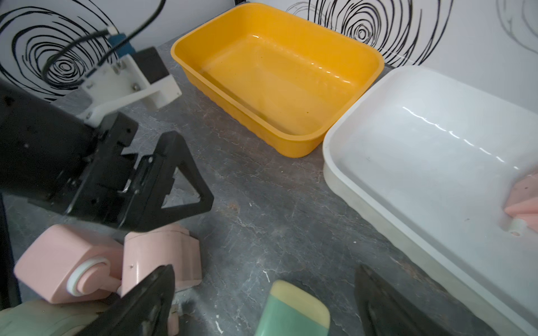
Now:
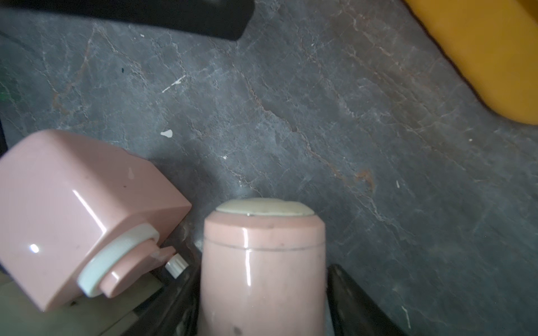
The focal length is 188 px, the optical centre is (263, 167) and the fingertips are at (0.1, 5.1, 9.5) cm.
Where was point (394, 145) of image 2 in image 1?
[245, 185]
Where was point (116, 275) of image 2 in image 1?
[84, 279]
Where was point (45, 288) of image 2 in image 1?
[50, 290]
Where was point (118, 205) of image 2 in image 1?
[86, 243]
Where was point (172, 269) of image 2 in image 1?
[119, 292]
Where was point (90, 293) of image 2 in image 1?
[72, 291]
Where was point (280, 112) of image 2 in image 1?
[185, 187]
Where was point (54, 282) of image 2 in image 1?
[56, 285]
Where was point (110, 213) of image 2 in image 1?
[82, 247]
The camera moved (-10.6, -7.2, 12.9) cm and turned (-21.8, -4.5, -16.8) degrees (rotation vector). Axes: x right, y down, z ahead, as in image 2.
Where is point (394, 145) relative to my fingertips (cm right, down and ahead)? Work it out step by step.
Match in image 1: (245, 185)
Lens distortion: small
Without the rotation = (245, 185) rotated by (21.8, 4.5, 16.8) degrees = (266, 109)
Disparity in x = 266 - 394 = -128 px
Pixels from centre = 266 - 263 = 3 px
Depth = (focal length × move right - pixels from centre × move ahead) / disparity = (188 × (-10.6) - 3 × 12.9) / (-128) = (-1992.8 - 38.7) / (-128) = -2031.5 / (-128) = 15.9 cm
Right of the camera ≈ 11.2 cm
Down from the camera ≈ -1.7 cm
Offset = (right, down, depth) - fingertips = (11.2, -1.7, 15.9) - (0.1, 5.1, 9.5) = (11.1, -6.8, 6.4) cm
If I closed now, would that point be between the fingertips? no
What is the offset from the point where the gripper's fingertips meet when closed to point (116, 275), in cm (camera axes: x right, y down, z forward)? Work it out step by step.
Match in image 1: (84, 279)
Lens distortion: small
Without the rotation = (84, 279) rotated by (21.8, 4.5, 16.8) degrees = (112, 150)
Disparity in y = 150 - 275 = -125 px
Pixels from centre = 150 - 167 = -17 px
Depth = (focal length × move down - pixels from centre × move ahead) / disparity = (188 × (-7.2) - (-17) × 12.9) / (-125) = (-1353.6 - (-219.3)) / (-125) = -1134.3 / (-125) = 9.1 cm
Right of the camera ≈ -7.1 cm
Down from the camera ≈ 4.9 cm
Offset = (right, down, depth) - fingertips = (-7.1, 4.9, 9.1) - (0.1, 5.1, 9.5) = (-7.2, -0.2, -0.4) cm
If I closed now, would that point be between the fingertips? no
